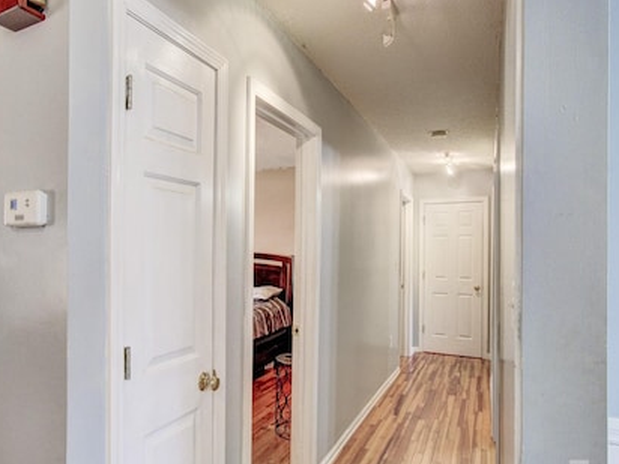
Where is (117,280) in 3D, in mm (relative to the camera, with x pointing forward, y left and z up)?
(1062, 514, -129)

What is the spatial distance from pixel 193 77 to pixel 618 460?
5.38 ft

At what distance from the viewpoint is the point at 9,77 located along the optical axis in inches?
39.4

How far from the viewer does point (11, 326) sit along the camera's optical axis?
3.24 ft

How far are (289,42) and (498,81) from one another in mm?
1471

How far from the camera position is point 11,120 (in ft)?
3.27

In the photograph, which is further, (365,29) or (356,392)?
(356,392)

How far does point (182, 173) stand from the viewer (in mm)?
1345

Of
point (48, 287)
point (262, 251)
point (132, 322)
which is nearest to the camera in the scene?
point (48, 287)

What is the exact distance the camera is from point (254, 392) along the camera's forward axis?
3.98 meters

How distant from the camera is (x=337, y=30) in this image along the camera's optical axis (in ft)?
7.15

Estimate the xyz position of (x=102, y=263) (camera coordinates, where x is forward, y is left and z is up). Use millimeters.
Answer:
(1018, 533, -81)

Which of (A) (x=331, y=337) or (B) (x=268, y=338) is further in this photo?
(B) (x=268, y=338)

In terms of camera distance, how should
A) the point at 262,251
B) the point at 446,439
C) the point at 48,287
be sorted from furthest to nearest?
the point at 262,251 → the point at 446,439 → the point at 48,287

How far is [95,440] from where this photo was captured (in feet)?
3.26

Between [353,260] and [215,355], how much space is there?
78.3 inches

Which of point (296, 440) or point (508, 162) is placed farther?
point (296, 440)

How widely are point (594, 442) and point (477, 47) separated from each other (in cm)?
210

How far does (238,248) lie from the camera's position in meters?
1.70

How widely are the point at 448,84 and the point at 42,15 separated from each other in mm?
2587

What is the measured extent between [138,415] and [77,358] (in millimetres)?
322

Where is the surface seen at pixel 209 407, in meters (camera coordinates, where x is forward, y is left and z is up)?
(1.50, 0.37, -0.64)

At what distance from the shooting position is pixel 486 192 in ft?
19.8
